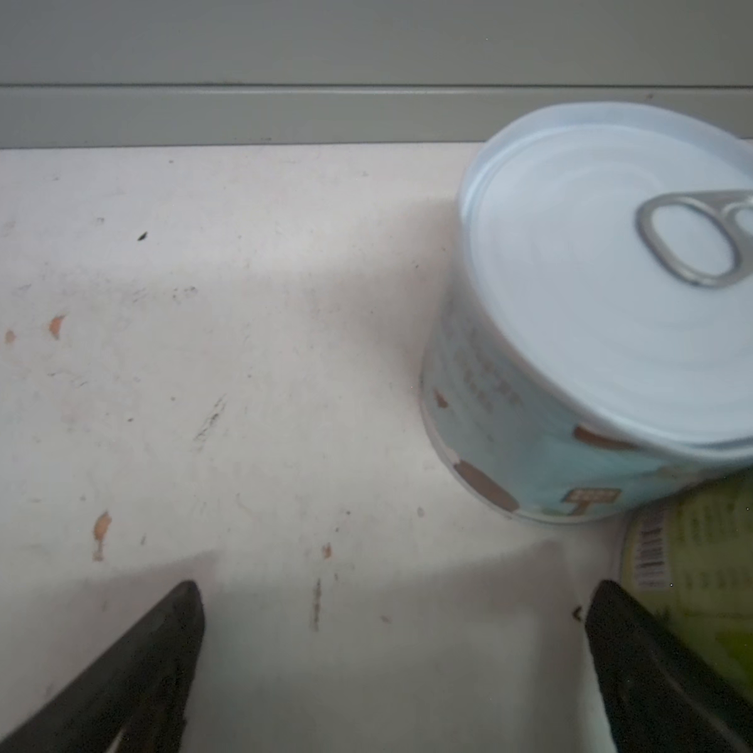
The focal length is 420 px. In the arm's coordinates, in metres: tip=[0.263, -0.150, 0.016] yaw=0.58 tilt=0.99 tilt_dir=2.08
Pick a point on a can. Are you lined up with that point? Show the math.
Can: at (658, 341)
Spot straight below the gripper: (388, 614)
Gap right in the image: about 0.039 m
Gap up in the image: about 0.036 m
Image right, in the arm's axes = (cos(yaw), sin(yaw)) = (cos(0.58), sin(0.58)) = (0.836, 0.548)
Image up, in the arm's axes = (-sin(yaw), cos(yaw)) = (-0.548, 0.836)
Move = gap right * image right + gap up * image up = 0.039 * (0.836, 0.548) + 0.036 * (-0.548, 0.836) = (0.013, 0.051) m
Target = tip + move = (0.263, -0.150) + (0.013, 0.051) = (0.276, -0.099) m
Length of the move = sqrt(0.013^2 + 0.051^2) = 0.053 m
Lined up (within 0.02 m)? 0.053 >= 0.02, so no
